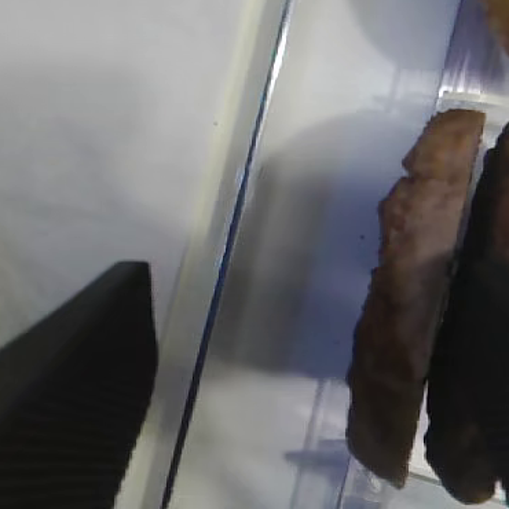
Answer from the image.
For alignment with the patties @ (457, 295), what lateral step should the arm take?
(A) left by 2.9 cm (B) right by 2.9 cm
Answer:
(B) right by 2.9 cm
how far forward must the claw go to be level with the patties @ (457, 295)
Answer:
1.0 cm
